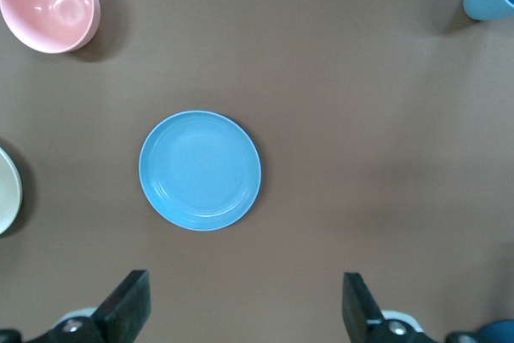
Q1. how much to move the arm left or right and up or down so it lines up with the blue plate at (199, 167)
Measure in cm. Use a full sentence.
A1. To line the gripper up with the blue plate, it should move 10.5 centimetres to the left and 0.4 centimetres up.

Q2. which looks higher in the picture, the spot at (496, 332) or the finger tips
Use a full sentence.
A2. The finger tips are higher in the picture.

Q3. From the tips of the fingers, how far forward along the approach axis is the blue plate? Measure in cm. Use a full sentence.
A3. The fingertips would draw level with the blue plate after a forward move of 39.0 centimetres.

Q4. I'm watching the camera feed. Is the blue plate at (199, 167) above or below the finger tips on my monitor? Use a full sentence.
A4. In the picture, the blue plate at (199, 167) is above the finger tips.

